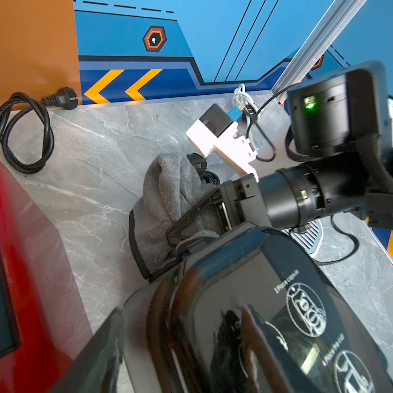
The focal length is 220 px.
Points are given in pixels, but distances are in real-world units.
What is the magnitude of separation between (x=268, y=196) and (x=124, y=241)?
22.2cm

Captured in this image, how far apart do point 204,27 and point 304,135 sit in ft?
1.16

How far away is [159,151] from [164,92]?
173mm

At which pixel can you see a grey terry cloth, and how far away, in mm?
(169,197), 228 mm

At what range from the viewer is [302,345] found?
106 mm

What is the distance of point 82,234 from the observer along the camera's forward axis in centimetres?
31.2

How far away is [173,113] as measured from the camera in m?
0.49

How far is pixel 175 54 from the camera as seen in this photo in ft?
1.48

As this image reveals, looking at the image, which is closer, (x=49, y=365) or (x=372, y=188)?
(x=49, y=365)

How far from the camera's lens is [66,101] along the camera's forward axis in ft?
1.24

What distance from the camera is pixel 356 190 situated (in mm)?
211

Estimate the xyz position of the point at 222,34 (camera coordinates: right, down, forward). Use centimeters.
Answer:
(5.3, -32.1, 46.5)

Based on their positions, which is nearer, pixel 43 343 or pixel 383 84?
pixel 43 343

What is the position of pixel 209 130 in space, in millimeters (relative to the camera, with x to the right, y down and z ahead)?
(13, -68, 242)

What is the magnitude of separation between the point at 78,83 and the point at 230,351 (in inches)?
18.04

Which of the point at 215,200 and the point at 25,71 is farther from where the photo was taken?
the point at 25,71

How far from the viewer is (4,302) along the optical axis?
0.355 feet

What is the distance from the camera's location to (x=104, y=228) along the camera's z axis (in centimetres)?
32.8
